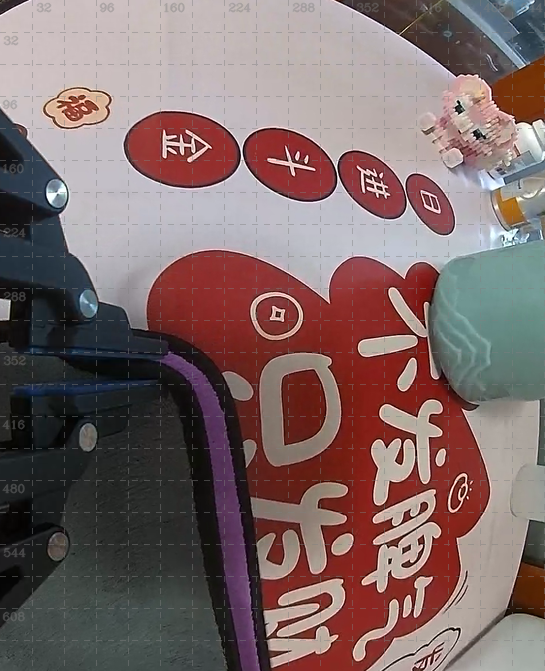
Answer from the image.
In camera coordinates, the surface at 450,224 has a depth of 0.273m.
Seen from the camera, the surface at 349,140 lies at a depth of 0.230m.
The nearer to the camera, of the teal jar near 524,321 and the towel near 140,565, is the towel.
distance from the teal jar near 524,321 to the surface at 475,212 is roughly 0.187m
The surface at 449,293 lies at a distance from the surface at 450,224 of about 0.095m.
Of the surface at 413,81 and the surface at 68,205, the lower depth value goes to the surface at 68,205.
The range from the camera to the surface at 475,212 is 0.302m.
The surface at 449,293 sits 0.219m from the camera.
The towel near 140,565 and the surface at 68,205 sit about 0.173m from each other.
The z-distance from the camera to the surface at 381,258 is 0.224m.
